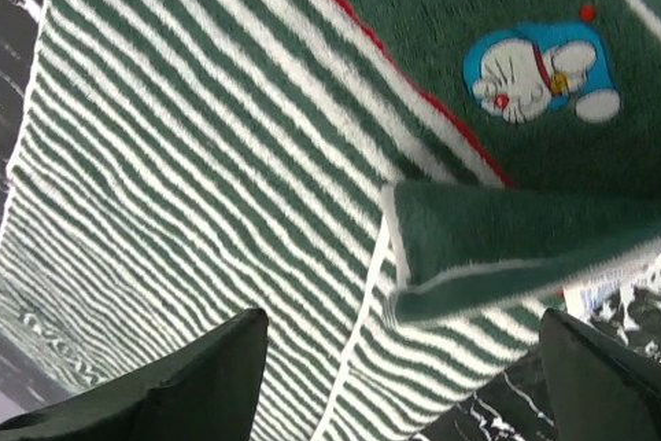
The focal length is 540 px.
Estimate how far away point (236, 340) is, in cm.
12.3
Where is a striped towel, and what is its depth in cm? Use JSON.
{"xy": [218, 127], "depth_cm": 25.4}
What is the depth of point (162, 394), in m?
0.088
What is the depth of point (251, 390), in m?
0.134
